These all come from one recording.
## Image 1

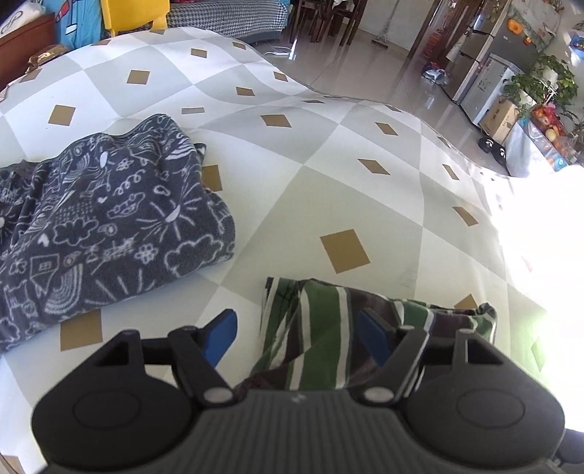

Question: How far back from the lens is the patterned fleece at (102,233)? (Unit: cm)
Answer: 18.0

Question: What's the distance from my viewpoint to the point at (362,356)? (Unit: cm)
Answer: 16.4

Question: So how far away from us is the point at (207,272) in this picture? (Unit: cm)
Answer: 22.1

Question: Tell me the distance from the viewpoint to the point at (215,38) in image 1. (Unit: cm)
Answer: 60.3

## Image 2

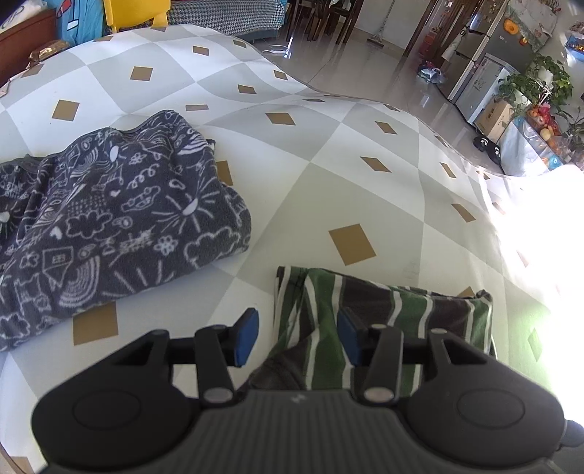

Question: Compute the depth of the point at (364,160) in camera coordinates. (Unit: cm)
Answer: 40.7

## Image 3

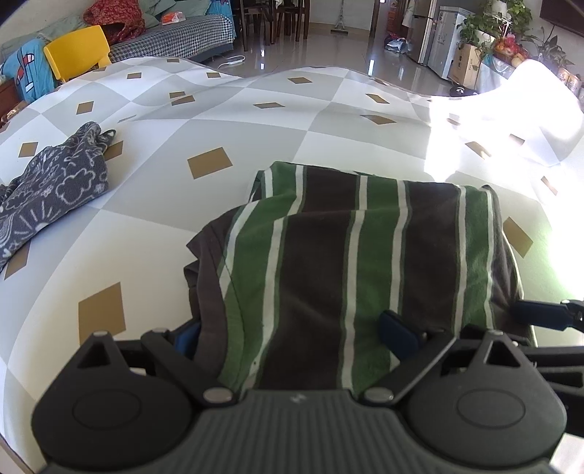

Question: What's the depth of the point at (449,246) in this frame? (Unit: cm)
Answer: 15.7

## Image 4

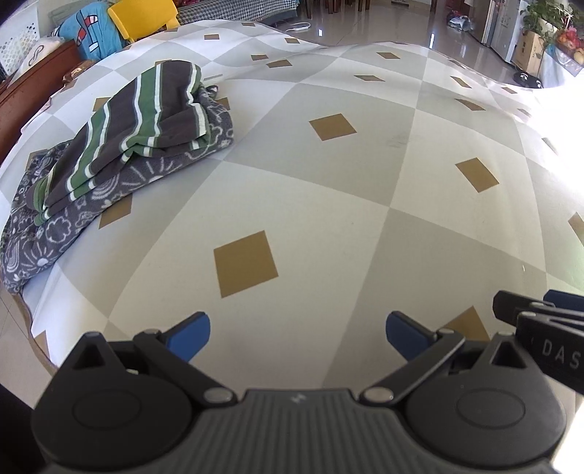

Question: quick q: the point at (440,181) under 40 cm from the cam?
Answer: Yes

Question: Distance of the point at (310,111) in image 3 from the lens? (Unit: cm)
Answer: 37.4

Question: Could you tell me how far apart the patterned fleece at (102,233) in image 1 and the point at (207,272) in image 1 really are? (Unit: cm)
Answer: 9.8

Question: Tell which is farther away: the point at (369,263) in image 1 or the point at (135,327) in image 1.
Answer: point at (369,263) in image 1

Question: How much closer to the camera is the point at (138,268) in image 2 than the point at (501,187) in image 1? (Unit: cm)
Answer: 44.9

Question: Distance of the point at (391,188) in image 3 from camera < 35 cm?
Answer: Yes

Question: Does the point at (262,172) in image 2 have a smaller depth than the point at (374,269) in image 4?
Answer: No

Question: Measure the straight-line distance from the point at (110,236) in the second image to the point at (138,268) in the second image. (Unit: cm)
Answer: 4.6

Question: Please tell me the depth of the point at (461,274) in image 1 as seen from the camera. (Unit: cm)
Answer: 30.2

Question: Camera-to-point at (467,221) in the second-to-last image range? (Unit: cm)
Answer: 16.1

